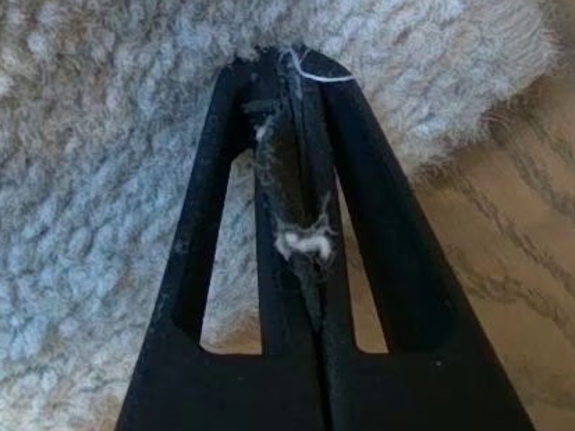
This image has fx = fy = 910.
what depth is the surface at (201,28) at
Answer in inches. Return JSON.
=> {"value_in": 5.1}
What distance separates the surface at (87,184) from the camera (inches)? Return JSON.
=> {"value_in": 5.3}
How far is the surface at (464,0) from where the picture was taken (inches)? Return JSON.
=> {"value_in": 5.9}
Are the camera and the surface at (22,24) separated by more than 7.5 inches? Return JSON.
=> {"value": false}
